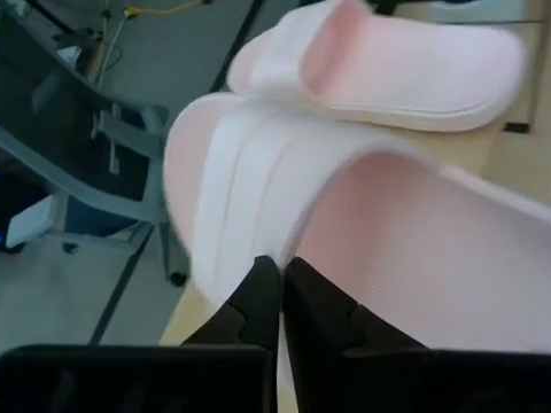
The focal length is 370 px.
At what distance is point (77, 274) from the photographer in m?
2.041

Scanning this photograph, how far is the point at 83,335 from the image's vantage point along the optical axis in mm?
1845

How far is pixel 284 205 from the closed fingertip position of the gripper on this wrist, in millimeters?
21

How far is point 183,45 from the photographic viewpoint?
2.357m

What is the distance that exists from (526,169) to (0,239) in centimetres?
278.0

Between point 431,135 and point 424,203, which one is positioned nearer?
point 424,203

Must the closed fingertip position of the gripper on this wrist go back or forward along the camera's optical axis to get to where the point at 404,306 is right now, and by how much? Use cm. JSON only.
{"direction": "forward", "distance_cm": 3.9}

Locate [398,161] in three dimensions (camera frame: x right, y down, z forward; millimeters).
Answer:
(44, -16, 139)

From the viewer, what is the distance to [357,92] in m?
0.294

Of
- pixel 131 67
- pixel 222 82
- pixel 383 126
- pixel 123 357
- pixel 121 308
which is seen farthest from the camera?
pixel 131 67

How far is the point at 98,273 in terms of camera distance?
6.420 feet

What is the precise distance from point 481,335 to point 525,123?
1.134ft

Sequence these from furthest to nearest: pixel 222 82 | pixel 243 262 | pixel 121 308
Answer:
pixel 222 82 → pixel 121 308 → pixel 243 262

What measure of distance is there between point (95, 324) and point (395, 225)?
2.031 m

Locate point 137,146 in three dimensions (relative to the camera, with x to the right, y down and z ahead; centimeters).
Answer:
(-47.0, -20.4, 122.6)

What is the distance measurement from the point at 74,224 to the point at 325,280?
1.279 meters

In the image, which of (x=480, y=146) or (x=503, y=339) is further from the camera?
(x=480, y=146)

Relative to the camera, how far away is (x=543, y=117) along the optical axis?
397 millimetres

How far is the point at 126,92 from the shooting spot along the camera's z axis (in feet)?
8.187

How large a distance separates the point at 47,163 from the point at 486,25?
1.002 m

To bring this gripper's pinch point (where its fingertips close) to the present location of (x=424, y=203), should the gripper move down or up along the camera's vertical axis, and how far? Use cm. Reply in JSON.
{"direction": "up", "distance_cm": 2.1}

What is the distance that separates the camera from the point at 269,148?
0.413ft

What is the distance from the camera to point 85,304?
1922mm

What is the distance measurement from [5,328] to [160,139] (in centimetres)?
185.1

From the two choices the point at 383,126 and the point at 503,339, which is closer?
the point at 503,339

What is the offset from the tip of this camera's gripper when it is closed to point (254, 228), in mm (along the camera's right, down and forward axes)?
(-9, -13, 13)

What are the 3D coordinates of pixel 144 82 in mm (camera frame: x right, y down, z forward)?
(-886, -837, 2436)
